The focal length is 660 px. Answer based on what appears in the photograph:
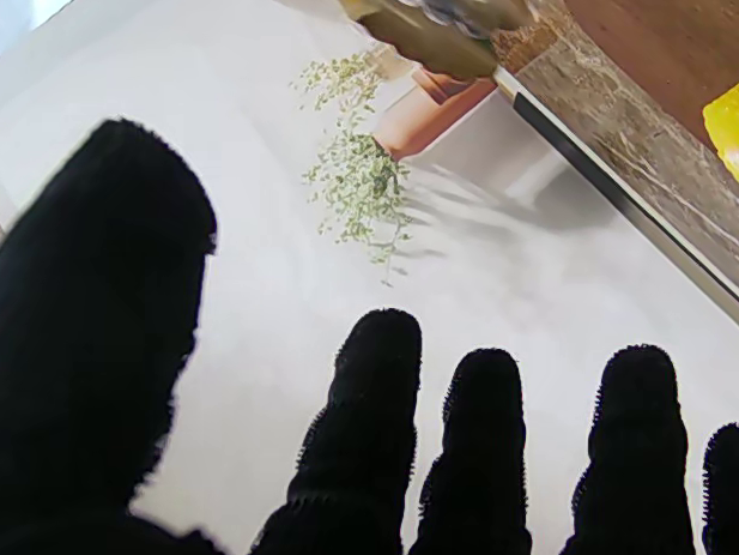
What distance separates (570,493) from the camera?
61.4 centimetres

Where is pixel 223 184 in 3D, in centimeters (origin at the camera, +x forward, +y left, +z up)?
(91.0, 19.6, 12.8)

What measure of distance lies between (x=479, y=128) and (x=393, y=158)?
113 mm

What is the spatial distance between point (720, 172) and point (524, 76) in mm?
253

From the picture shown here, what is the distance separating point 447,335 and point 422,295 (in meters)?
0.06

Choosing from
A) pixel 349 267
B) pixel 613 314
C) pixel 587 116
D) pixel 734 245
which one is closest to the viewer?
pixel 734 245

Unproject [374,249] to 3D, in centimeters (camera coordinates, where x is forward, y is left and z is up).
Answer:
(78.5, -0.8, 3.3)

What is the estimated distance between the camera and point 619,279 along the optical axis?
0.66m

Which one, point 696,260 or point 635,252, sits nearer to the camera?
point 696,260

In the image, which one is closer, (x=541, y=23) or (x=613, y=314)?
(x=541, y=23)

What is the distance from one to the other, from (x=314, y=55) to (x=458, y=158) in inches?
11.22

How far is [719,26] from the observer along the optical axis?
0.28m

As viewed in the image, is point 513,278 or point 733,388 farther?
point 513,278

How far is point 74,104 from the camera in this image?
1080mm

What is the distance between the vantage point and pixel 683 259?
58.8 cm

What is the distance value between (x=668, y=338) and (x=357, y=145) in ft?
1.45

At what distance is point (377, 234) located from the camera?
0.79 meters

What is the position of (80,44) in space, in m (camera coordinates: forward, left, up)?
(1.128, 0.478, 0.388)

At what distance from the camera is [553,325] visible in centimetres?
67.3

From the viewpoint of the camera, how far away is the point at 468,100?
800 mm

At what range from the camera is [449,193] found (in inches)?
30.34

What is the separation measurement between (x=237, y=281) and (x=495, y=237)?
0.33 metres

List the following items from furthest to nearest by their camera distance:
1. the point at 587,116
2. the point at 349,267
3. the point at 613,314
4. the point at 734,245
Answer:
1. the point at 349,267
2. the point at 613,314
3. the point at 587,116
4. the point at 734,245
